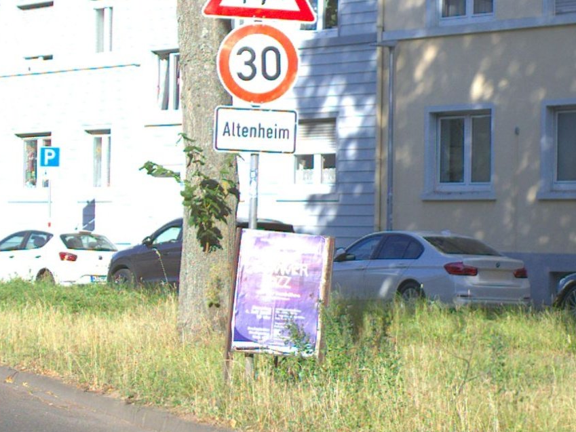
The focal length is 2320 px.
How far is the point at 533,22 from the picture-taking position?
3982 cm

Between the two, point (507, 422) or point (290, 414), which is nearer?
point (507, 422)

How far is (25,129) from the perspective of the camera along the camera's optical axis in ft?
176

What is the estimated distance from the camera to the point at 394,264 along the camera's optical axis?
3574 centimetres

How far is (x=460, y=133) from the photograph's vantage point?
41664 millimetres

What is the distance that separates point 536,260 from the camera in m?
35.0

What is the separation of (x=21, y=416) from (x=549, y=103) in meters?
23.9

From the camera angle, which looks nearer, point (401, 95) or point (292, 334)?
point (292, 334)

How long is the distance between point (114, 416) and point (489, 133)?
2482 centimetres

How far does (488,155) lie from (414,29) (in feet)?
9.69

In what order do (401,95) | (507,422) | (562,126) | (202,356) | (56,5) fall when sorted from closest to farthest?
(507,422)
(202,356)
(562,126)
(401,95)
(56,5)

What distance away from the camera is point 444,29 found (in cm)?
4164

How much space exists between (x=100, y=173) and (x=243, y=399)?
35657mm

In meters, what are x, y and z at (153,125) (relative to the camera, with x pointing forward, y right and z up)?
(49.23, -2.84, 1.89)

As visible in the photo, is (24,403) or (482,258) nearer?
(24,403)

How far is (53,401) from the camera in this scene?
1798 cm

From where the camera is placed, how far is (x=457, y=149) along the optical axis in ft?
137

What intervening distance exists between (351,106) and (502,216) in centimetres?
473

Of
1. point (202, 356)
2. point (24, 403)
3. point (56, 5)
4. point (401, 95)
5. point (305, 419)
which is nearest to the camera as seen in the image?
point (305, 419)

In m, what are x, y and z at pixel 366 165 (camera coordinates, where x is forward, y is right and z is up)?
(43.43, 1.47, 0.92)

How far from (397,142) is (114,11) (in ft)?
34.8

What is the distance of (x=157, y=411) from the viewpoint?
16325mm

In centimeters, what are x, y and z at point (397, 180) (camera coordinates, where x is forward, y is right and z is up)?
(4261, 200, 66)
